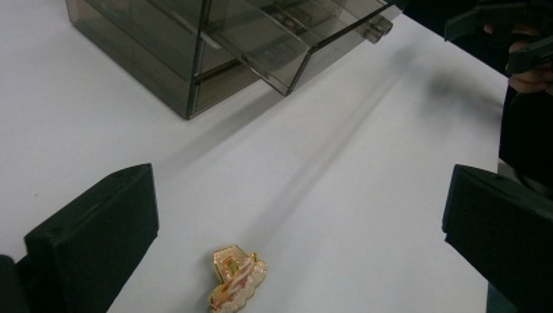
Measured from the camera, the closer of the small gold clip at [237, 279] and the surface at [434, 113] is the small gold clip at [237, 279].
Measured from the camera, the closer of the surface at [370, 58] and the surface at [157, 201] is the surface at [157, 201].
The range from the camera to the surface at [233, 34] is 15.8cm.
The surface at [12, 179] appears at a camera distance of 15.5cm.
Measured from the camera, the surface at [331, 53] is 17.0cm away.
